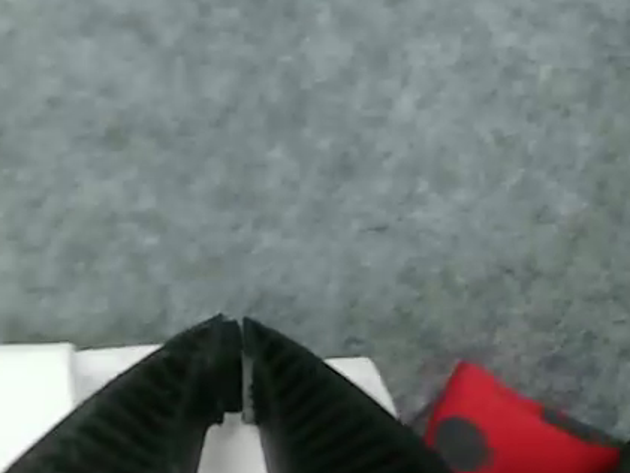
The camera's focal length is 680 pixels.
<question>Can you tell how far the red shirt located at (500, 443) is from the camera? [millimeters]</question>
<answer>121 millimeters.</answer>
<question>Please report the distance between the lens and point (202, 325). [millimeters]</question>
<answer>124 millimeters.</answer>
<question>distance from camera to point (527, 388)? [millimeters]</question>
<answer>133 millimeters.</answer>
